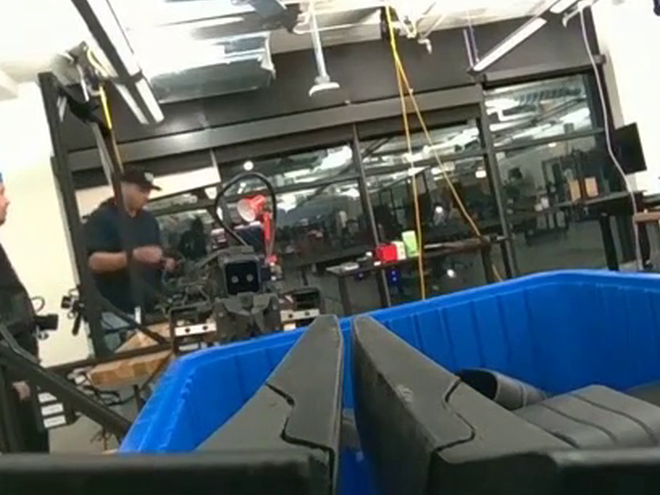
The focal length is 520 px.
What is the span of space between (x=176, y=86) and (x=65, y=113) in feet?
5.55

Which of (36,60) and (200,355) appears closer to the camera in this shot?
(200,355)

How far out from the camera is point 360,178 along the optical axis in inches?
192.77

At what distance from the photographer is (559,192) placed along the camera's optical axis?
5.03 metres

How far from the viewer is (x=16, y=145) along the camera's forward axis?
11.949ft

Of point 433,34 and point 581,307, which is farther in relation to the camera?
point 433,34

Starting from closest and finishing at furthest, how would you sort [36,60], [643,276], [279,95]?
[643,276], [36,60], [279,95]

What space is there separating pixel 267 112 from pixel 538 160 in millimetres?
2578

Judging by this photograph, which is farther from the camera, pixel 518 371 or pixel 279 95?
pixel 279 95

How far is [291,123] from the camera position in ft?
15.64

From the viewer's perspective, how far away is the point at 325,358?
0.275 feet

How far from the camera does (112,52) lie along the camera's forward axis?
291.4 centimetres

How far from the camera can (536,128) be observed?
16.580 ft

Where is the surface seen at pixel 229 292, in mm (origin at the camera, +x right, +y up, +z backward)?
(-130, -58, -678)

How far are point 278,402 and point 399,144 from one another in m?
5.01

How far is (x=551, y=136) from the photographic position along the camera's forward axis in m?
5.07

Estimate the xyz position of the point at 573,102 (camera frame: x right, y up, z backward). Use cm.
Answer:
(232.6, 138.9, -511.7)

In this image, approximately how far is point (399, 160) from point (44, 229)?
9.976ft

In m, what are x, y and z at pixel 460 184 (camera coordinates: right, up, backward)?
(1.219, 0.589, -4.991)

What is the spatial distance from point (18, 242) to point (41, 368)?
10.989 ft

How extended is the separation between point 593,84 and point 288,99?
291.8cm

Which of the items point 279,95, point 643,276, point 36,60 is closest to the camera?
point 643,276

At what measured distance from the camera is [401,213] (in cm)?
493.6
